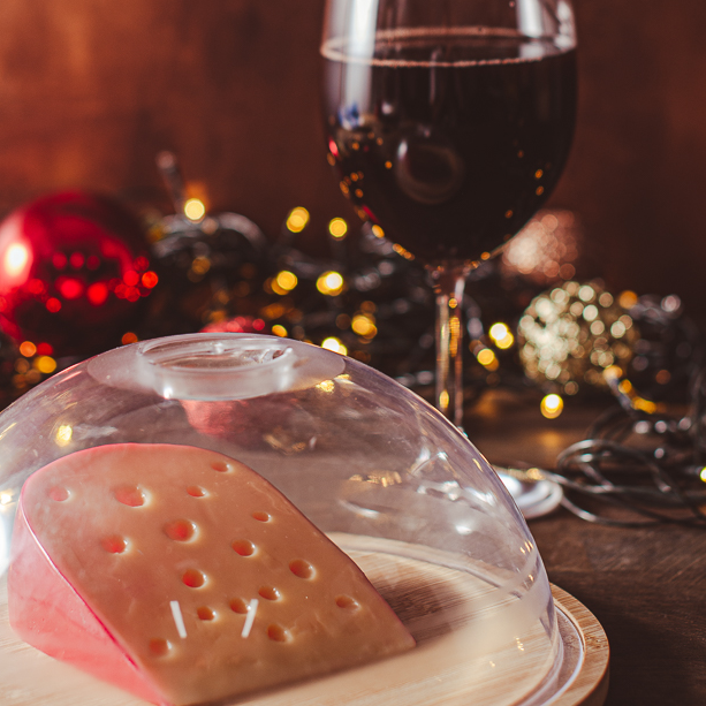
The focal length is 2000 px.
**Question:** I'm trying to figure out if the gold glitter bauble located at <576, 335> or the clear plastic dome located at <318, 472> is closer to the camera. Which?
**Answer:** the clear plastic dome

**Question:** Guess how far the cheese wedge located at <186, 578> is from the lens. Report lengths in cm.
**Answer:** 54.5 centimeters

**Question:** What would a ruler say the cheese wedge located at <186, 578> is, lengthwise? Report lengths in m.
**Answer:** 0.114 meters

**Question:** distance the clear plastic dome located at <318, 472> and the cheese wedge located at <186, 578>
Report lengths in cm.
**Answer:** 6.7 centimeters

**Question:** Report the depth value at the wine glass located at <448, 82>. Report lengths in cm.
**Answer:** 68.1 centimeters

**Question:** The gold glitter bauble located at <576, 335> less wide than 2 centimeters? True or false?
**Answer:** false

